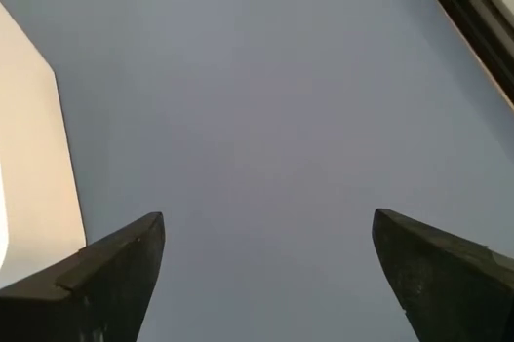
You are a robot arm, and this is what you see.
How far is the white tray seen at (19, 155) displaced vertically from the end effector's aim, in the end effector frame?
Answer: Just 10 millimetres up.
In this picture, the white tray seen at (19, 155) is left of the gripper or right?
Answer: Looks like left.
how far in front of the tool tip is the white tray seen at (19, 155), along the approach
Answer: Around 53 millimetres to go.
